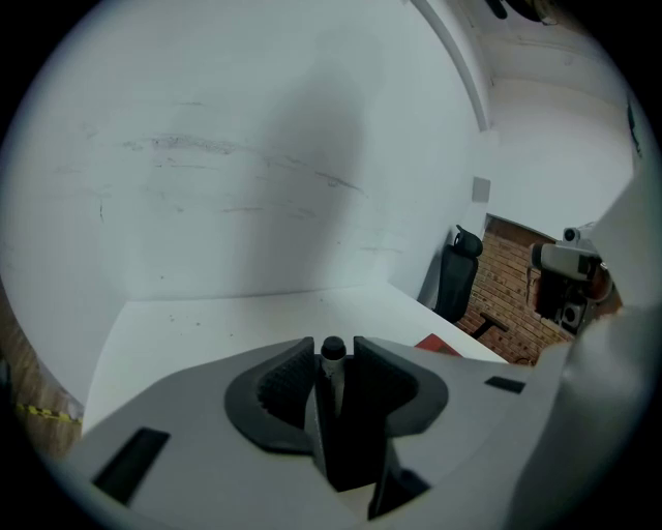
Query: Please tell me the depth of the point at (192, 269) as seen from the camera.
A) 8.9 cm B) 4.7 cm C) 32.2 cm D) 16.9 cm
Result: D
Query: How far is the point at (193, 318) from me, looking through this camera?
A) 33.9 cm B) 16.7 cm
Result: B
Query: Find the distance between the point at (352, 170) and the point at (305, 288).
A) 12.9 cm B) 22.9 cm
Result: B
